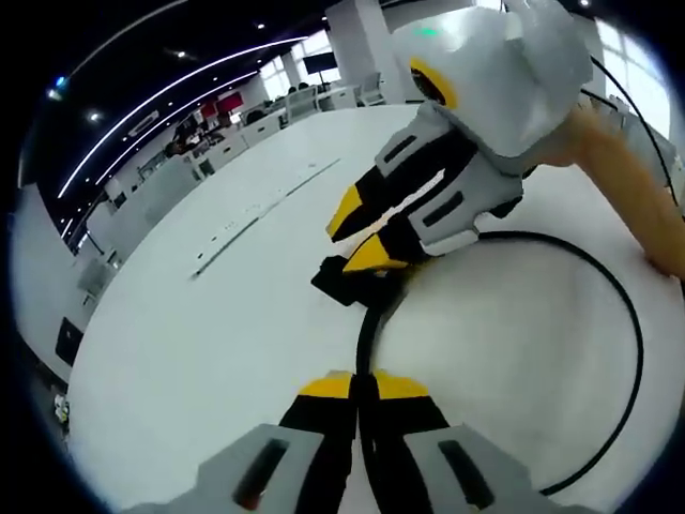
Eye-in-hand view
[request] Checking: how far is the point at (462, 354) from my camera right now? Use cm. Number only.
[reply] 11.9
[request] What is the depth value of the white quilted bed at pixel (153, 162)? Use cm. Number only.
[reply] not found
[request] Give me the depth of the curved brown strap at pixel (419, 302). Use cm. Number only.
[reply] curved brown strap not visible
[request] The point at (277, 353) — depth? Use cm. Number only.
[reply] 15.0
